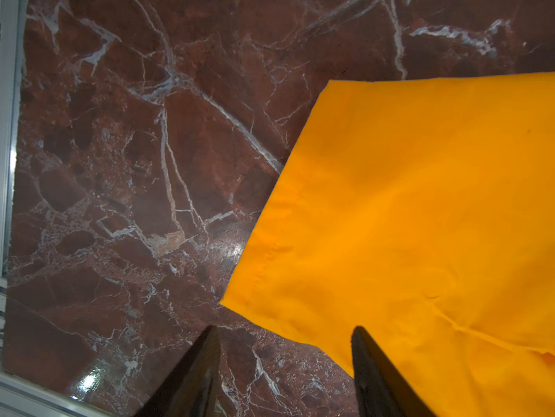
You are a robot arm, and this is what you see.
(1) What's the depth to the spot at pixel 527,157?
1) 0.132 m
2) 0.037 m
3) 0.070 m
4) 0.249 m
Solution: 1)
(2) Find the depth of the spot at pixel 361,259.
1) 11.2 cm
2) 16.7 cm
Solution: 2)
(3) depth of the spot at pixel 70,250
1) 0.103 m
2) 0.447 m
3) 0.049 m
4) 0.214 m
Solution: 4)
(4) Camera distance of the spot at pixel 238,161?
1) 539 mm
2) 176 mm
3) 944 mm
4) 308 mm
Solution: 2)
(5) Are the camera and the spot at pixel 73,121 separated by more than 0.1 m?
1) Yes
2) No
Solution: 1)
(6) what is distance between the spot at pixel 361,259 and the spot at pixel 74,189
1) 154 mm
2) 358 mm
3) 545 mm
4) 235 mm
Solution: 4)
